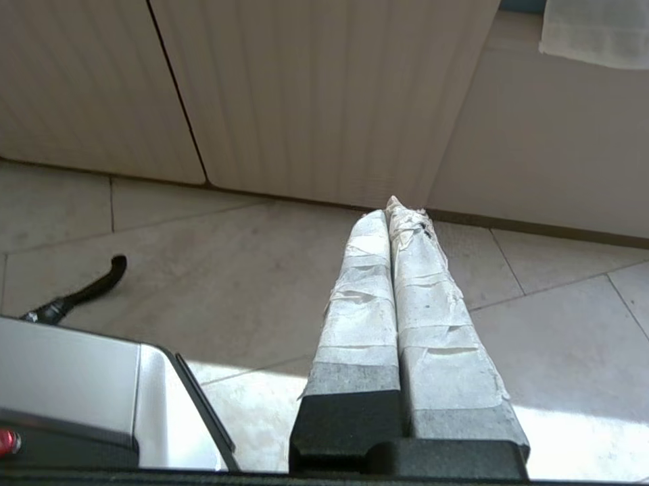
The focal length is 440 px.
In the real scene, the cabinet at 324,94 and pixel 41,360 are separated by forty-eight centimetres, point to point.
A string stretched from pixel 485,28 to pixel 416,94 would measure thirteen centimetres.
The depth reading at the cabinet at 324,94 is sixty-three centimetres.
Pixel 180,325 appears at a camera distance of seventy-seven centimetres.
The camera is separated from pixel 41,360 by fifty centimetres.
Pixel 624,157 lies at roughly sixty-five centimetres from the camera.
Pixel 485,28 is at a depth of fifty centimetres.
